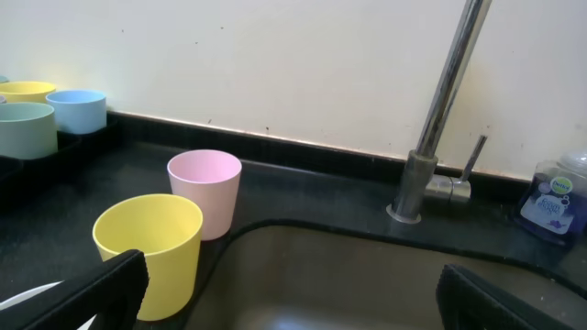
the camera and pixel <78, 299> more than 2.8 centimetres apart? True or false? True
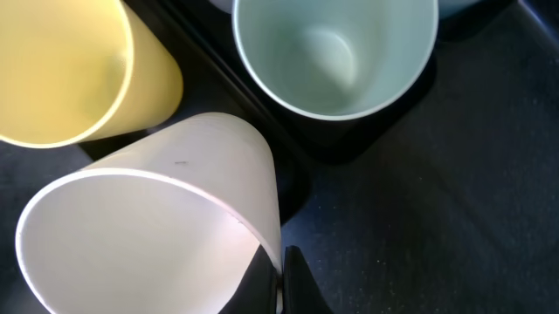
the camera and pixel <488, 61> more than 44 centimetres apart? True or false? False
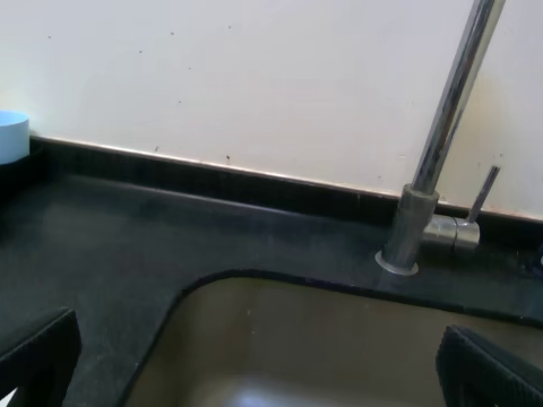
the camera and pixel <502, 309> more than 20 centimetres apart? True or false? True
